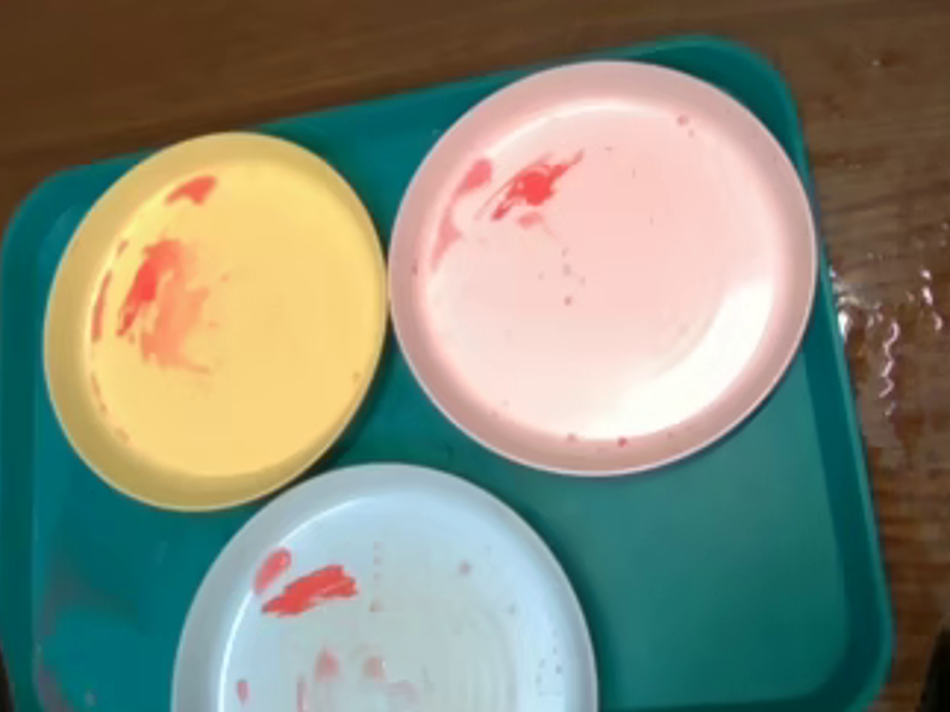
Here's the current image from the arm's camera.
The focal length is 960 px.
To set a sponge in the same half of the image as the part of the turquoise tray at pixel <719, 548>, should the robot put it in the left or right half?
[A] right
[B] left
Answer: [A] right
Tapping the turquoise tray at pixel <719, 548> on its left edge sends it which way, toward the centre or away from the centre of the image?
[A] away from the centre
[B] toward the centre
Answer: [A] away from the centre
To get rid of the yellow plate at pixel <216, 319> with a single half-width crop, which side should I cut away, left or right?
[A] left
[B] right
Answer: [A] left
